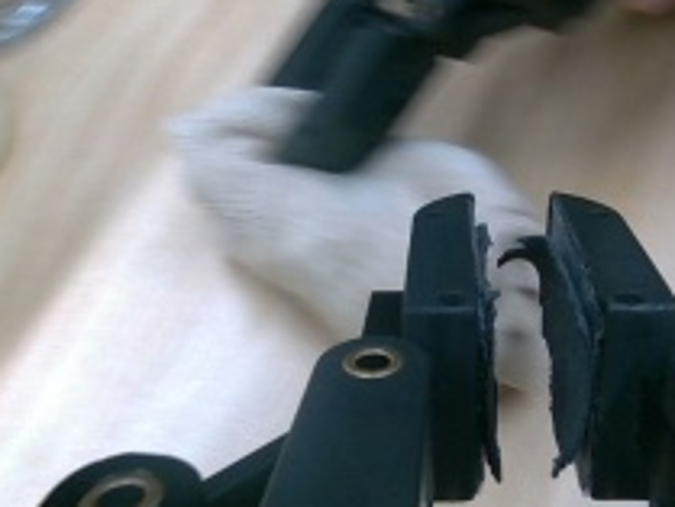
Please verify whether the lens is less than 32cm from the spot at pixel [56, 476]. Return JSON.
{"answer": true}
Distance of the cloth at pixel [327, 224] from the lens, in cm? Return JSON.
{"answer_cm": 15.3}
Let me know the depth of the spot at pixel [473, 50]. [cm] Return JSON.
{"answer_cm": 14.5}
